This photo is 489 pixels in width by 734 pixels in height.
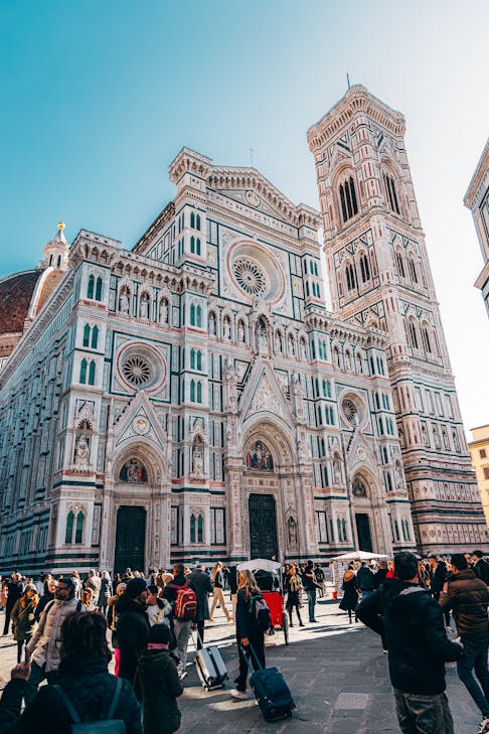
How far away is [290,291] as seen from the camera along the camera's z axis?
3404 cm

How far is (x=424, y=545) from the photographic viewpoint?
114ft

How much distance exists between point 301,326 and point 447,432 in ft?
50.8

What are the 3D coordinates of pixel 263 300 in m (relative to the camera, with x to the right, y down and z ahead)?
(1.21, -4.32, 32.14)

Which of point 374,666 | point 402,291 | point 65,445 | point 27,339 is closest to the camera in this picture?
point 374,666

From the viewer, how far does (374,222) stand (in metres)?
43.4

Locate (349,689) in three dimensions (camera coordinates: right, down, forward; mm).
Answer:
(1538, 4707, 7282)

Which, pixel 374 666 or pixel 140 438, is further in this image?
pixel 140 438

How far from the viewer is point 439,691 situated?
379 centimetres

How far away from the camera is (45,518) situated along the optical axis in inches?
924

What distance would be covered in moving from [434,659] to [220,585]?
17903mm

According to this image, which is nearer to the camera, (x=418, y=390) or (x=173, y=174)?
(x=173, y=174)

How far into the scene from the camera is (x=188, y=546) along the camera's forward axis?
75.4 feet

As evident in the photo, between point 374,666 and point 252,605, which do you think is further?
point 374,666

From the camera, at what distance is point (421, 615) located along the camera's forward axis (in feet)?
12.6

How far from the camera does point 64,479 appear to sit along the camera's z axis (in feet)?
68.9

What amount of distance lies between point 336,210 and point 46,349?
1234 inches

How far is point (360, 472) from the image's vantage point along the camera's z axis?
3274cm

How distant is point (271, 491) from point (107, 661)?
85.9 ft

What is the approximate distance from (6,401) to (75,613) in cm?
4086

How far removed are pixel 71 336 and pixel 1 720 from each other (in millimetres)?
23133

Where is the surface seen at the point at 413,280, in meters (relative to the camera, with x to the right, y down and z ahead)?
(14.84, -7.64, 43.68)

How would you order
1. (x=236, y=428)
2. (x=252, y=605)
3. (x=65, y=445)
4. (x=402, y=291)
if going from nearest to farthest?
(x=252, y=605), (x=65, y=445), (x=236, y=428), (x=402, y=291)
